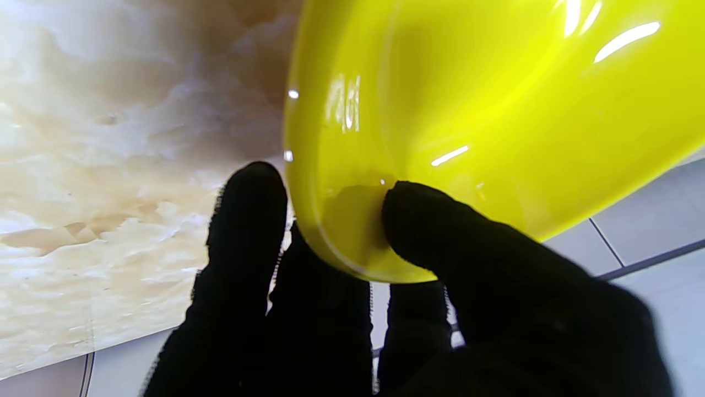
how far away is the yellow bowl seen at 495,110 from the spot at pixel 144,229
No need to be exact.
around 18 cm

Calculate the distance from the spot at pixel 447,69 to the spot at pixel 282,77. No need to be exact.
around 6 cm

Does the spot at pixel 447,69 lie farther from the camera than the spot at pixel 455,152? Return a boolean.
false

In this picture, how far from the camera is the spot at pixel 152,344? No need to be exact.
around 40 cm

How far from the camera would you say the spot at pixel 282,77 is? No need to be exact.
around 10 cm

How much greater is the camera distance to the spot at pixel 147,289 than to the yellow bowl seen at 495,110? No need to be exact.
around 11 cm

